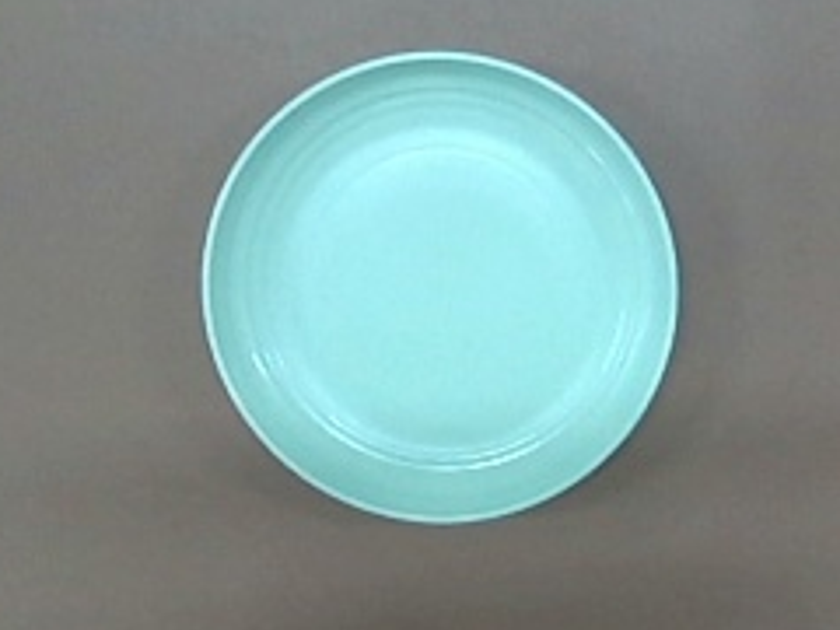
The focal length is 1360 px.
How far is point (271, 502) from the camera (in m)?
0.612
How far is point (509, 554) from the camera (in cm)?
61.6
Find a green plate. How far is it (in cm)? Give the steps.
Position in the image: (442, 292)
Edge pixels: (201, 288), (677, 288)
Size in pixels = 677 − 201 = 476 px
Physical size ≈ 19.9 cm
Distance = focal length × physical size ÷ size in pixels = 1360 × 19.9 ÷ 476 = 56.9 cm
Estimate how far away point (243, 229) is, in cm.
56.9
